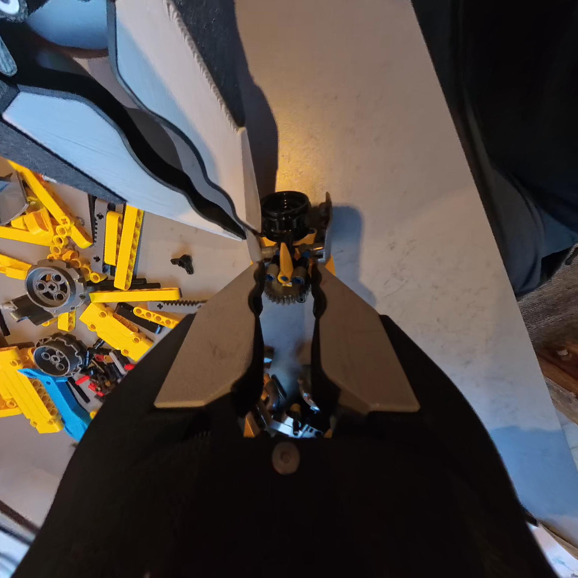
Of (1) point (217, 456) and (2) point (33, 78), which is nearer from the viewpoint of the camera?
(1) point (217, 456)

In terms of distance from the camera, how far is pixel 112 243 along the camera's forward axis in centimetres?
17.5

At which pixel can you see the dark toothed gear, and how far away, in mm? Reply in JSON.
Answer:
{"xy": [286, 295], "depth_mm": 137}

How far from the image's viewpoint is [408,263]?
0.18 meters

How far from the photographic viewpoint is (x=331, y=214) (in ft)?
0.47

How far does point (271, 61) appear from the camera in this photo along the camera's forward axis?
0.471ft

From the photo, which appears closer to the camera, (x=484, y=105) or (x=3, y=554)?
(x=484, y=105)

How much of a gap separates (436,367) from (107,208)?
21.1 centimetres

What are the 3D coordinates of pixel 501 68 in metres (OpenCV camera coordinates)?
(0.174, -0.180, 0.198)

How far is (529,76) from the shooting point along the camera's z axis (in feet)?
0.61

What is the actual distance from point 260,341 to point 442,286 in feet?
0.52

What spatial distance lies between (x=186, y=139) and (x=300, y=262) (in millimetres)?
78

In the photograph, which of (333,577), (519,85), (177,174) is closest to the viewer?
(333,577)

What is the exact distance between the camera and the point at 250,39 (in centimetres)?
14.1

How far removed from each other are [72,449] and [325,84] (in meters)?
0.40

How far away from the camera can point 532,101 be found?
0.19m

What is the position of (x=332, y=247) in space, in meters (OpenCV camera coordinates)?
(0.032, -0.031, 0.178)

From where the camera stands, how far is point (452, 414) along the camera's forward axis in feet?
0.20
